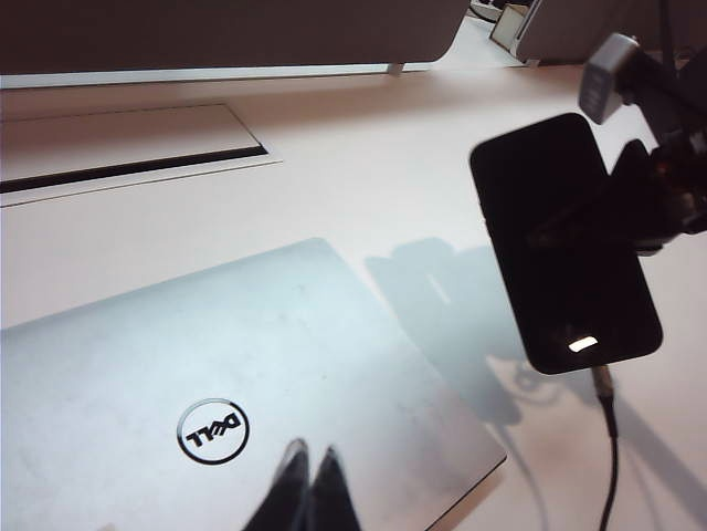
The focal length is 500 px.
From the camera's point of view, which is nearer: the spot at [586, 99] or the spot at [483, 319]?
the spot at [586, 99]

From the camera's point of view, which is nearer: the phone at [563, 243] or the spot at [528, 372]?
the phone at [563, 243]

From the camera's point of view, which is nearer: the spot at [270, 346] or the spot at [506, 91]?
the spot at [270, 346]

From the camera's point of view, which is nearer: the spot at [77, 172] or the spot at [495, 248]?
the spot at [495, 248]

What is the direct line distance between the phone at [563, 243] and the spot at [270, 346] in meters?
about 0.205 meters

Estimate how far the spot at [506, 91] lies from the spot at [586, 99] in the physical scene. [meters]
about 0.576 meters

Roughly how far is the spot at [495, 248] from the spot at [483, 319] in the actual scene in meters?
about 0.135 meters

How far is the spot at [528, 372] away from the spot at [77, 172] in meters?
about 0.418 meters

